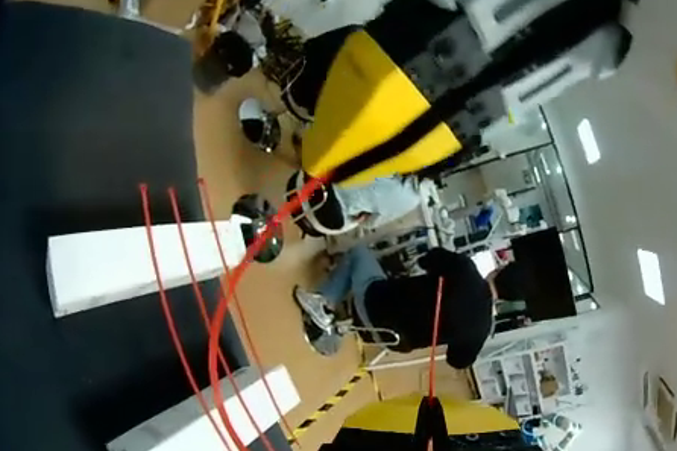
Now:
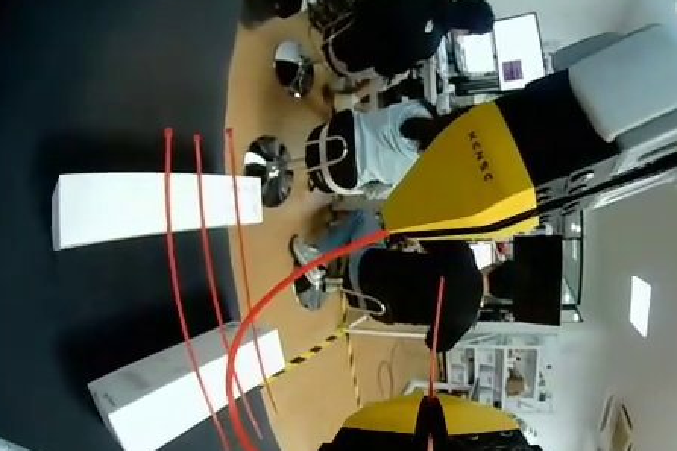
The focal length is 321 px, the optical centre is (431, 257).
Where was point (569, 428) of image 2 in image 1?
[612, 414]
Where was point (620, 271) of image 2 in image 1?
[623, 247]
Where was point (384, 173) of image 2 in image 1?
[369, 204]
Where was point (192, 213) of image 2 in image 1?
[178, 262]
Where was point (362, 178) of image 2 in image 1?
[347, 214]
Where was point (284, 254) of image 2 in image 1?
[290, 306]
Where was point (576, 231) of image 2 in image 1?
[571, 222]
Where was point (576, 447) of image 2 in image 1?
[622, 430]
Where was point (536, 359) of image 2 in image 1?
[563, 355]
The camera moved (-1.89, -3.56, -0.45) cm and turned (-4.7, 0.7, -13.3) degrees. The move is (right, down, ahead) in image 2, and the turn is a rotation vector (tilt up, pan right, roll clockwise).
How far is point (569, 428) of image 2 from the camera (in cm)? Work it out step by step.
In image 1: (612, 414)
Lens distortion: too large to triangulate
Estimated depth ~ 440.5 cm
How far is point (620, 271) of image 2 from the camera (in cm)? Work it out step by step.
In image 1: (623, 247)
Lens distortion: too large to triangulate
Estimated depth ~ 380.3 cm
